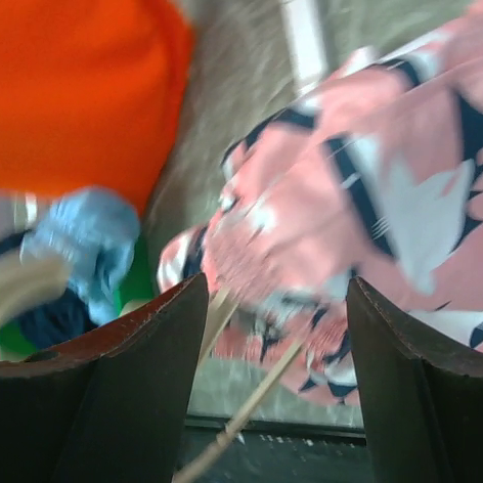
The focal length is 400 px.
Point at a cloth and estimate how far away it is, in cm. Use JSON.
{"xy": [91, 227], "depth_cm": 41.2}
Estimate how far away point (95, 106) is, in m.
0.38
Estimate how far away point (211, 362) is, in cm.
49.0
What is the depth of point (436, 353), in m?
0.08
